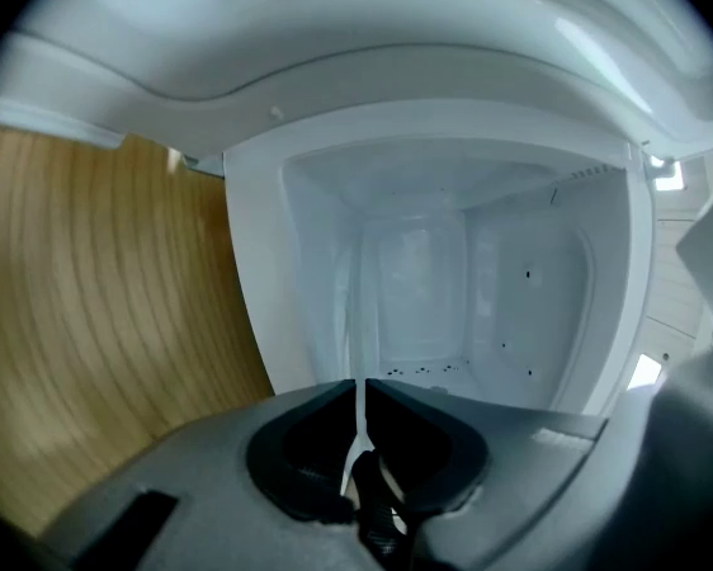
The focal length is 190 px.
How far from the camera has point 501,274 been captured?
227 mm

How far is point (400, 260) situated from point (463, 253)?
103 millimetres

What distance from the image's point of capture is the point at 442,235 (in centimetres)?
27.7

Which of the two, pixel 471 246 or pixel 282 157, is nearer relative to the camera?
pixel 282 157

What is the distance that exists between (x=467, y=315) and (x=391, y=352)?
146 millimetres

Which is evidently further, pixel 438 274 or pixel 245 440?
pixel 438 274

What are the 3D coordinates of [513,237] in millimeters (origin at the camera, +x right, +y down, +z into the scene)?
(190, -59, 194)

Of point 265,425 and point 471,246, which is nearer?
point 265,425

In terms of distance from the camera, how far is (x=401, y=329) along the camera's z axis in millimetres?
319

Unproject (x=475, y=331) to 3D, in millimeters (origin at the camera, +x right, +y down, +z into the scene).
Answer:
(198, 76, 287)

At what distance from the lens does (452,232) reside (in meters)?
0.274

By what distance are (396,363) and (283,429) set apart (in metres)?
0.303

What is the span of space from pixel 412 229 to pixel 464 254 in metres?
0.093

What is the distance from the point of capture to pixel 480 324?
0.908 feet

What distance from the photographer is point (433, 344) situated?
0.318 meters

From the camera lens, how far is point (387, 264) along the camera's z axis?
29.6cm

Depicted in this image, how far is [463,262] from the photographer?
282mm

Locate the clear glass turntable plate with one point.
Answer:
[358,328]
